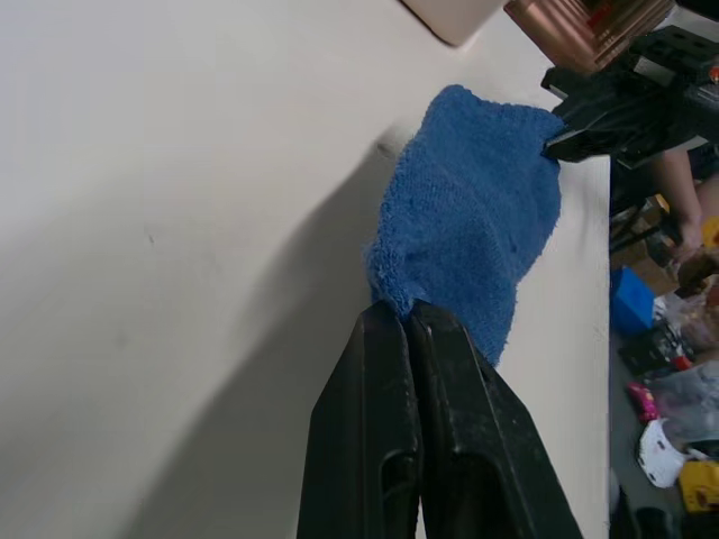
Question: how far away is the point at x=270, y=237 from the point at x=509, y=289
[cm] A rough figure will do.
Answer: 8

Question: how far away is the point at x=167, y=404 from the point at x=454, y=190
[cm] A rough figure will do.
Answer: 10

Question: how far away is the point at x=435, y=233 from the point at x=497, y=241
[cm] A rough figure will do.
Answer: 3

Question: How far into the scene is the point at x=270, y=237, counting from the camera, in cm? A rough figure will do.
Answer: 14

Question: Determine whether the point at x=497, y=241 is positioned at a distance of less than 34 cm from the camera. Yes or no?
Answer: yes

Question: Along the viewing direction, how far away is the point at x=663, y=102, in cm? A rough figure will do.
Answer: 22

